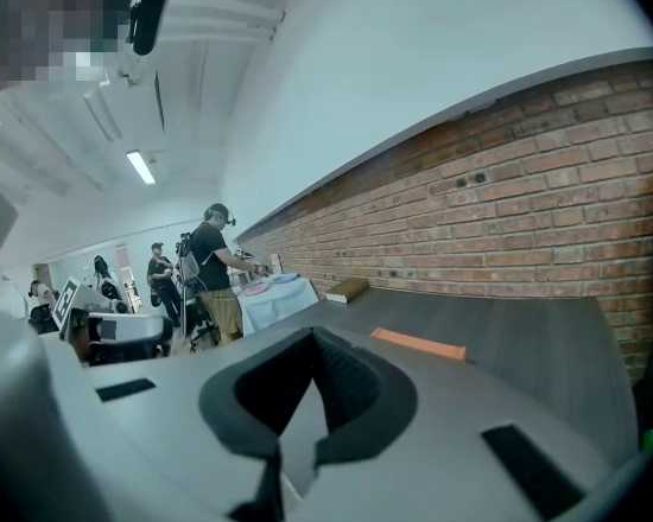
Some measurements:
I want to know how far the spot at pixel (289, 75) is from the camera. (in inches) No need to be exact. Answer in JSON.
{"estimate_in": 31}
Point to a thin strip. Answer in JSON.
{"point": [419, 344]}
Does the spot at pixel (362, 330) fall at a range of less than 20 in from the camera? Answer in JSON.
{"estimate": false}
